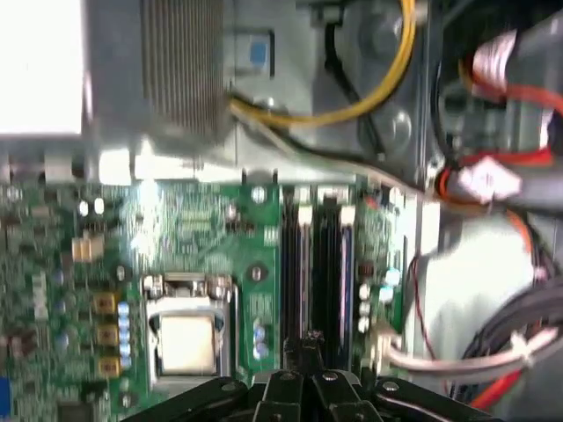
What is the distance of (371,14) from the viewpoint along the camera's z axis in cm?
19.0

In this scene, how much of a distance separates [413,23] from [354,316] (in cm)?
13.7

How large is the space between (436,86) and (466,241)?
115mm

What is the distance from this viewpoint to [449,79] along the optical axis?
18.1 centimetres

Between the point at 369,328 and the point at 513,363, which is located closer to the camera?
the point at 513,363

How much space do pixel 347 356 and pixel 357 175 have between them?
0.097m

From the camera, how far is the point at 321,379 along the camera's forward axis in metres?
0.108

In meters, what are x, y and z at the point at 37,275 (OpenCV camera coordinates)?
(-0.136, 0.034, 0.193)

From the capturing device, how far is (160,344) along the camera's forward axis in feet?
0.626

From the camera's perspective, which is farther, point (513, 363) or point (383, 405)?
point (513, 363)

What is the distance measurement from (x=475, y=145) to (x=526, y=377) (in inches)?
5.93

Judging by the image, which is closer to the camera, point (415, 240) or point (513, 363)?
point (513, 363)

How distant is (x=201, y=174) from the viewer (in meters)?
0.194

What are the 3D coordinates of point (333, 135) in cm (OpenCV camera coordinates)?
(3.0, -4.5, 19.6)

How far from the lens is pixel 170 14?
0.261 feet

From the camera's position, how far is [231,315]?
192 mm

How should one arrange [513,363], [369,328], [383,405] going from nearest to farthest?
1. [383,405]
2. [513,363]
3. [369,328]

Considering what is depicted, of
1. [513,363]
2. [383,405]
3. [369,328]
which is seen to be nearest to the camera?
[383,405]

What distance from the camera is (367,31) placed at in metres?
0.191

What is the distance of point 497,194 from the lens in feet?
0.395

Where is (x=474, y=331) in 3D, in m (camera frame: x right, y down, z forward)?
(0.120, 0.071, 0.213)

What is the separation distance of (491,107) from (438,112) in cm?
8.6

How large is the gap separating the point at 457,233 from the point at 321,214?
0.088 m
